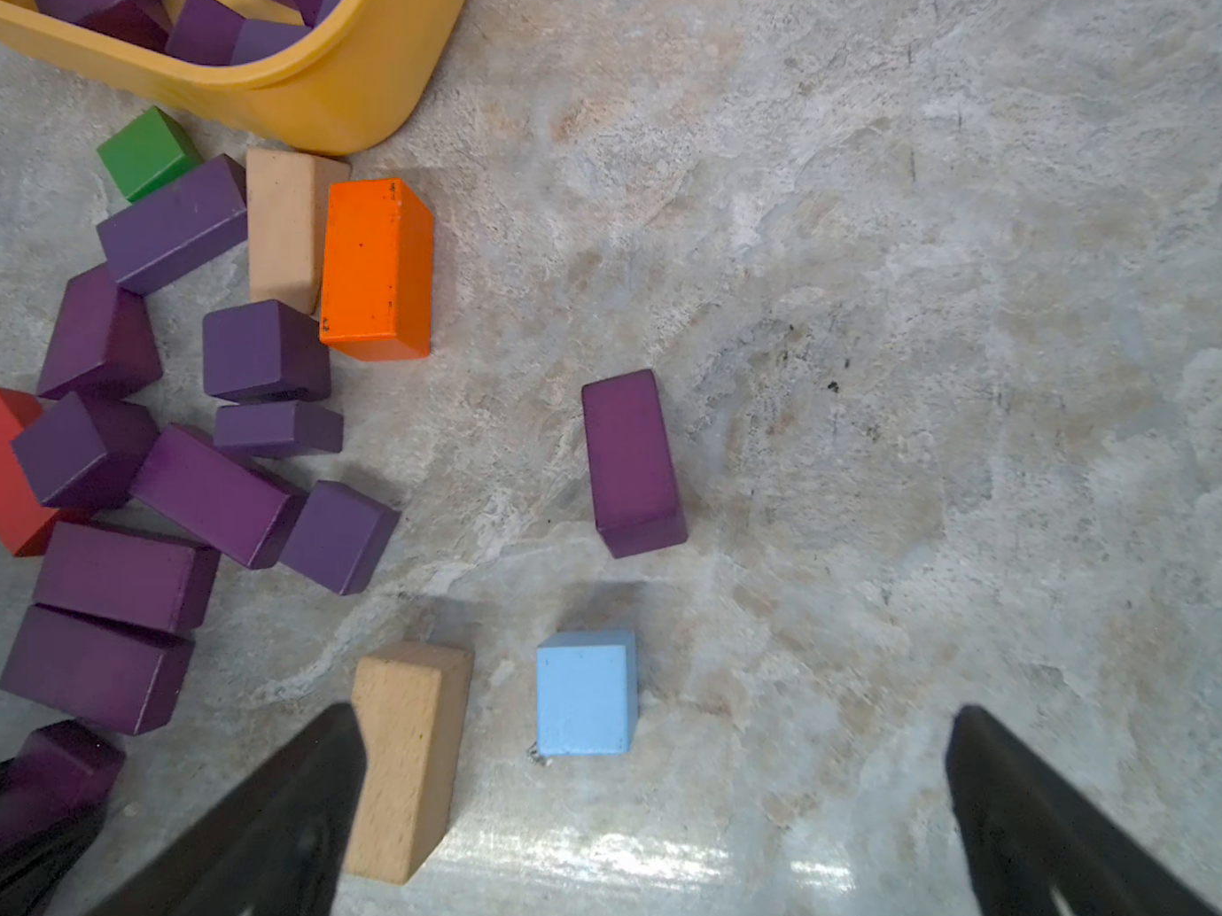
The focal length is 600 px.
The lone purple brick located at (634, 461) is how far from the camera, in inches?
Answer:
Estimated at 9 in.
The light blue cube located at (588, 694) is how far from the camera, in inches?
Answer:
Estimated at 8 in.
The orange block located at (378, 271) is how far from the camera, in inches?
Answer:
Estimated at 9 in.
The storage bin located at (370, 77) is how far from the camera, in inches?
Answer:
Estimated at 9 in.
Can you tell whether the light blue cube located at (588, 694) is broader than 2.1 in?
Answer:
Nope.
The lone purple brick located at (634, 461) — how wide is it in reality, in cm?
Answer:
The lone purple brick located at (634, 461): about 3 cm.
